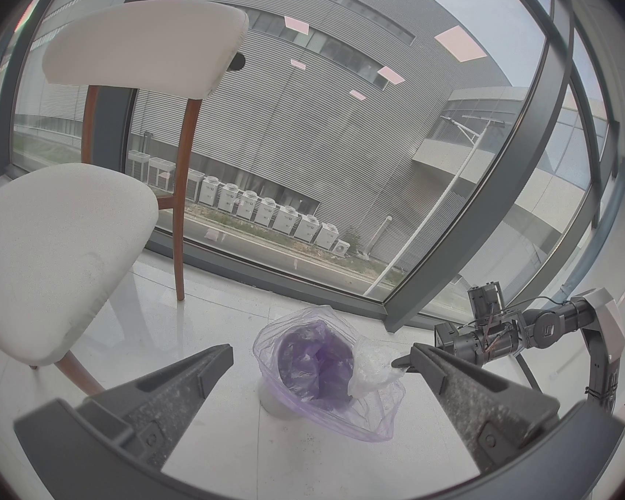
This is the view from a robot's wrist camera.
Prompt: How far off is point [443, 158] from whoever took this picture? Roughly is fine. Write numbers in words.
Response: sixty-one centimetres

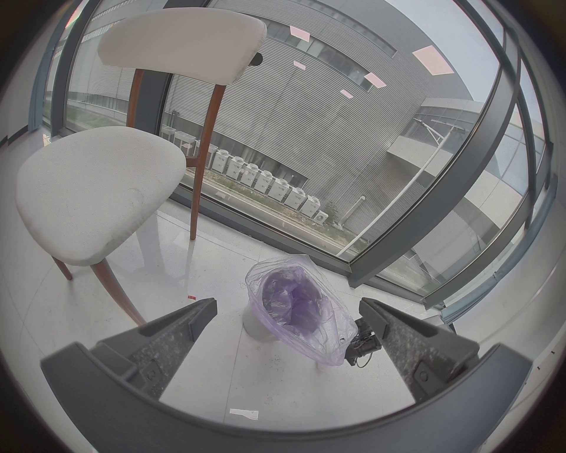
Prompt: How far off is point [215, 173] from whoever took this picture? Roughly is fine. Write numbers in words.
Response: seventy centimetres

